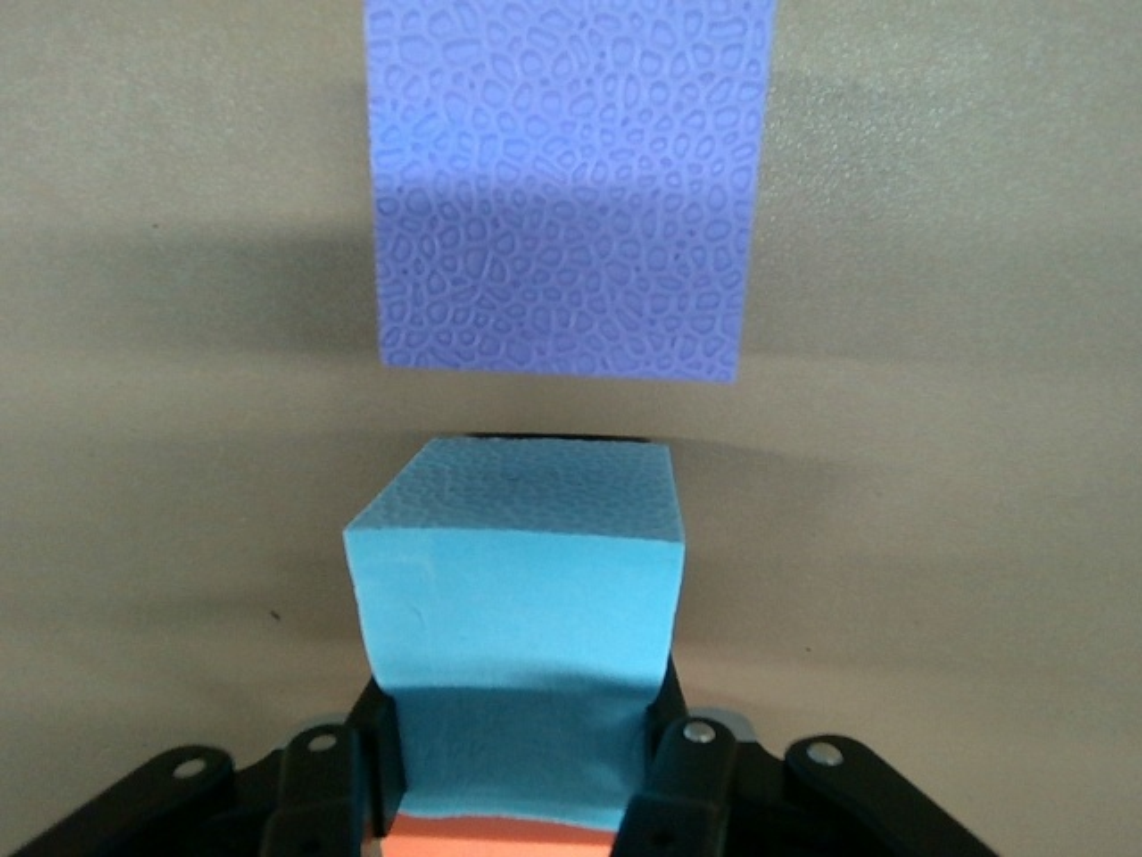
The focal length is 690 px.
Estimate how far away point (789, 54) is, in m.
0.150
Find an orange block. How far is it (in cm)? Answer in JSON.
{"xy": [454, 831], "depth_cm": 15.8}
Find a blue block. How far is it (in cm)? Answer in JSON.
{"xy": [518, 563], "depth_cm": 11.7}
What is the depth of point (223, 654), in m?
0.211
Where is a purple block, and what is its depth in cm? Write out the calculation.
Location: (568, 143)
Endpoints: (375, 191), (753, 191)
Size in the image = 753 - 375 = 378 px
Physical size ~ 5.6 cm
Depth = focal length * physical size / size in the image = 690 * 5.6 / 378 = 10.2 cm
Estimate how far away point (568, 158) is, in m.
0.100
